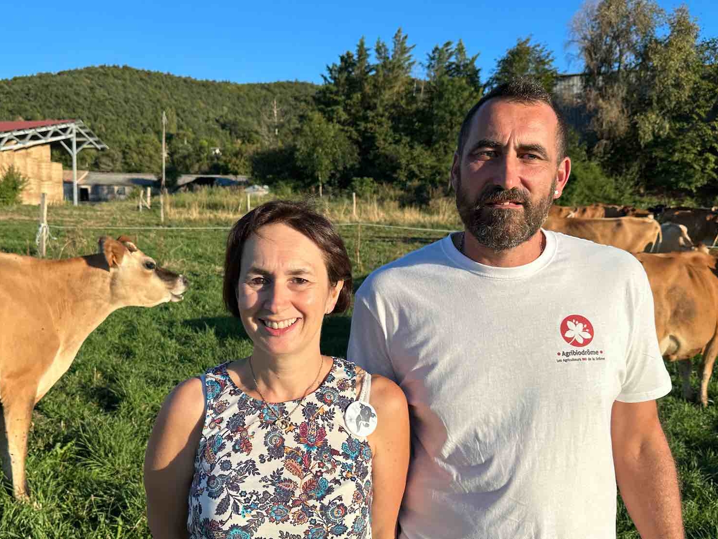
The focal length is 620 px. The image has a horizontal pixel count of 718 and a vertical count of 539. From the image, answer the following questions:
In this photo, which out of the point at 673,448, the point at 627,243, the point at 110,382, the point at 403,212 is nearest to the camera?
the point at 673,448

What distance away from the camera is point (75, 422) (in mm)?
4761

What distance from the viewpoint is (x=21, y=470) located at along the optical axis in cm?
384

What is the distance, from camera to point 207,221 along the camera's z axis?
20769 mm

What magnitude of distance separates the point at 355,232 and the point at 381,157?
67.1 feet

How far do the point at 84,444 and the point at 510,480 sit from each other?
148 inches

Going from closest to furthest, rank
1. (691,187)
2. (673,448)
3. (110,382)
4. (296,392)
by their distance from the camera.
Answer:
(296,392)
(673,448)
(110,382)
(691,187)

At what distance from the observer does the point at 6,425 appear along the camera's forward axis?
3.90 m

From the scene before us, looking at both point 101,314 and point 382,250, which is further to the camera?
point 382,250

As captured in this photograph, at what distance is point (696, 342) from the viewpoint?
6049mm

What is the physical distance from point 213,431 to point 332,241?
2.02 ft

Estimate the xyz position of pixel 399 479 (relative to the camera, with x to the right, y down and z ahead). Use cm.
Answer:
(11, 59, 174)

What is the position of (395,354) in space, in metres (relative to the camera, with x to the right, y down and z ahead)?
(0.11, 0.26, 1.87)

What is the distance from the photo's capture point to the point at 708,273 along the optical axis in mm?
6470

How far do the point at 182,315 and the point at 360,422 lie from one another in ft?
22.3

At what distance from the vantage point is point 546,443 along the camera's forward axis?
1715mm

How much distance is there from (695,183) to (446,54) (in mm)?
20610

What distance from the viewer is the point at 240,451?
5.15ft

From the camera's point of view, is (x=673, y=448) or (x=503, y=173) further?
(x=673, y=448)

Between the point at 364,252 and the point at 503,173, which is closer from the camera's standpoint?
the point at 503,173

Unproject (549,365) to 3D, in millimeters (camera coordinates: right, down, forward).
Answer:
(532, 266, 1740)

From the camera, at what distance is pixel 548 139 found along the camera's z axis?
1885 mm

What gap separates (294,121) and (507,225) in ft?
177
